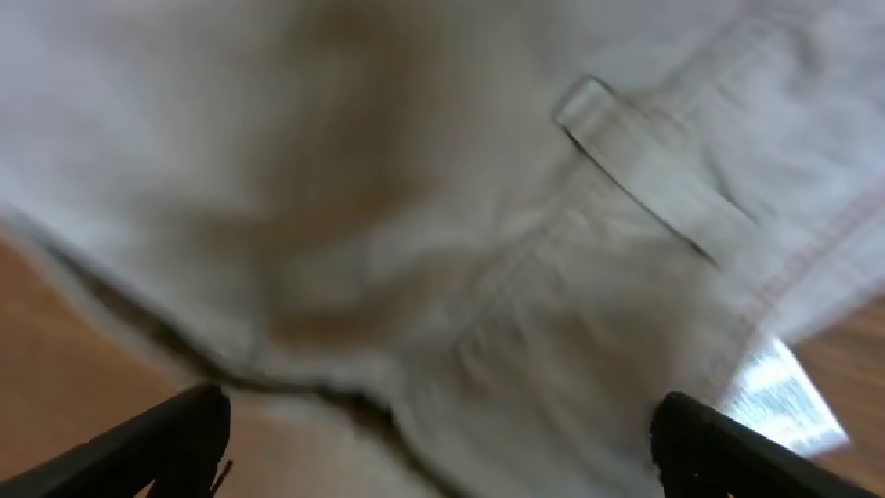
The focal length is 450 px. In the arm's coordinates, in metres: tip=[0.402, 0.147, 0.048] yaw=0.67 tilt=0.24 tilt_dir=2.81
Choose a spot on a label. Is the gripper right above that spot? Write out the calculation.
Label: pixel (781, 394)
Spot straight below the gripper: (464, 303)
Offset right in the image ≈ 0.102 m
Offset up in the image ≈ -0.024 m
Image right, in the arm's axes = (cos(yaw), sin(yaw)) = (cos(0.67), sin(0.67)) = (0.784, 0.621)
Image up, in the arm's axes = (-sin(yaw), cos(yaw)) = (-0.621, 0.784)
Move = offset right × image right + offset up × image up = 0.102 × (0.784, 0.621) + (-0.024) × (-0.621, 0.784) = (0.095, 0.045) m
Target = tip + move = (0.402, 0.147) + (0.095, 0.045) = (0.497, 0.192) m
Length of the move = √(0.095² + 0.045²) = 0.105 m
Lined up (within 0.02 m)? 0.105 ≥ 0.02, so no
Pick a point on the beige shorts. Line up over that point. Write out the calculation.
Beige shorts: pixel (457, 237)
Spot straight below the gripper: (464, 303)
Offset right in the image ≈ -0.003 m
Offset up in the image ≈ 0.022 m
Image right, in the arm's axes = (cos(yaw), sin(yaw)) = (cos(0.67), sin(0.67)) = (0.784, 0.621)
Image up, in the arm's axes = (-sin(yaw), cos(yaw)) = (-0.621, 0.784)
Move = offset right × image right + offset up × image up = -0.003 × (0.784, 0.621) + 0.022 × (-0.621, 0.784) = (-0.016, 0.015) m
Target = tip + move = (0.402, 0.147) + (-0.016, 0.015) = (0.386, 0.162) m
Length of the move = √((-0.016)² + 0.015²) = 0.022 m
Lined up to begin with (within 0.02 m)? 0.022 ≥ 0.02, so no
